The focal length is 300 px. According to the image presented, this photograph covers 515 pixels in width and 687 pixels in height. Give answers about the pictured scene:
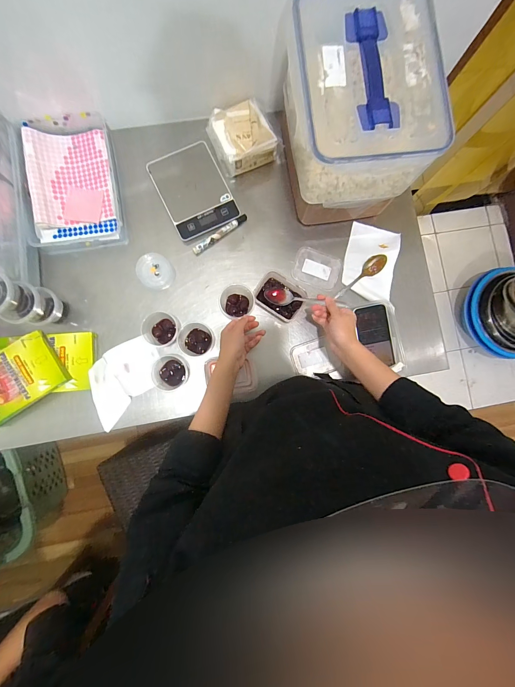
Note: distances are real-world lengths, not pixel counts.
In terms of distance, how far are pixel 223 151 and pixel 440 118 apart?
0.409 m

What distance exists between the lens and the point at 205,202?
0.683 meters

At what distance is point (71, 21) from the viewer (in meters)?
0.565

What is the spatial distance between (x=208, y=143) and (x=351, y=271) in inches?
17.37

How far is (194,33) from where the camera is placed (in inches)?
23.30

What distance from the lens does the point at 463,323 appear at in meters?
1.540

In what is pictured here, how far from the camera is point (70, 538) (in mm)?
1271

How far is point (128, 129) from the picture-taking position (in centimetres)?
67.4

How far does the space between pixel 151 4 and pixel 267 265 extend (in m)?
0.517

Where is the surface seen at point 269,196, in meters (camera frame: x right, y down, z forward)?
(0.027, -0.335, 0.682)

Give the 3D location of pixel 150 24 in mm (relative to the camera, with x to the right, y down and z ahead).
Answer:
(-204, -609, 570)

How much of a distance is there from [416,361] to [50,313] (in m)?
0.801

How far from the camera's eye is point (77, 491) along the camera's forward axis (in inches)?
52.48

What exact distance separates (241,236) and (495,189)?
4.886 feet

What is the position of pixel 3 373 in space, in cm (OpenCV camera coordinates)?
(-50.8, 5.9, 59.7)

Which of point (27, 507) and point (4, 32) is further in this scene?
point (27, 507)

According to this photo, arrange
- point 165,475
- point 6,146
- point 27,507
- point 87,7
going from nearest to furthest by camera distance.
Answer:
point 165,475, point 87,7, point 6,146, point 27,507

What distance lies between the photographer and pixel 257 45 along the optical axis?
610 millimetres

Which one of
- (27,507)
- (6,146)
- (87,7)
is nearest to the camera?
(87,7)

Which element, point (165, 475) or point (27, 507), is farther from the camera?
point (27, 507)

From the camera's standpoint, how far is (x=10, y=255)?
1.870ft

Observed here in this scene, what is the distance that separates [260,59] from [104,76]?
32.4 centimetres
